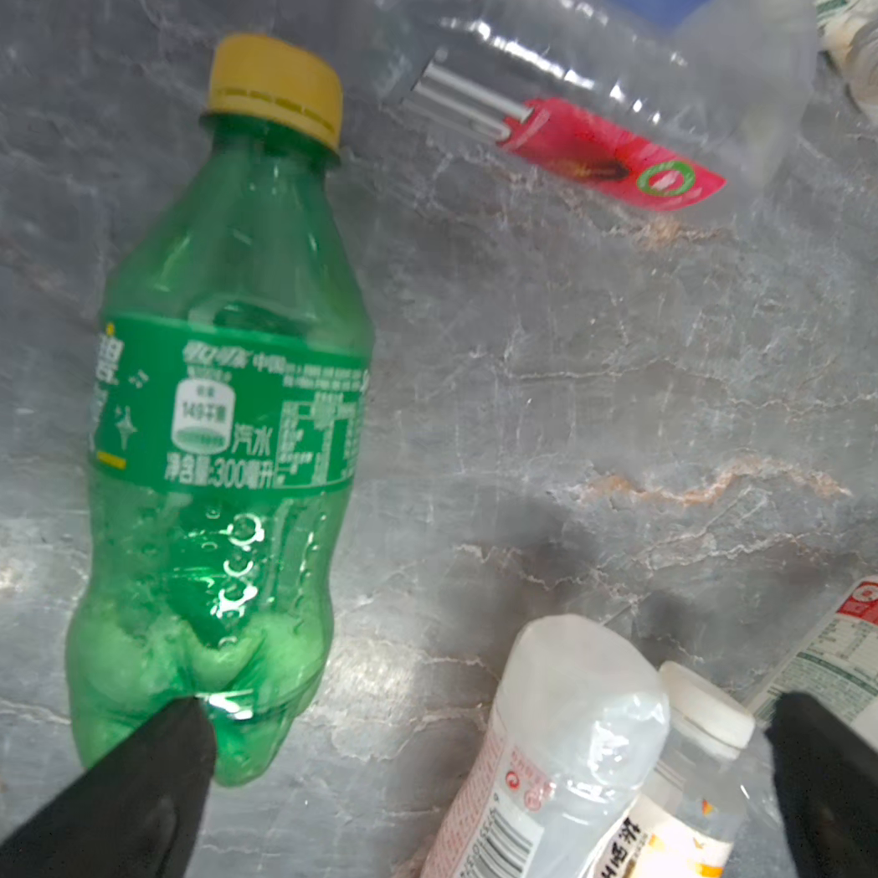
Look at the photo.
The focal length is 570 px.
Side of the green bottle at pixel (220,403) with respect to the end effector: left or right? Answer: left
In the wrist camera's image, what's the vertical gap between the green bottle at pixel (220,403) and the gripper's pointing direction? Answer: 3.7 cm up
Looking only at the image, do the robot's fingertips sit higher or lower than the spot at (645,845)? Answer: higher
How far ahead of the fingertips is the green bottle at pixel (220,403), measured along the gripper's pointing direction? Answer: roughly 4.4 cm
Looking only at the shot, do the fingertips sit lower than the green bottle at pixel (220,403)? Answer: yes
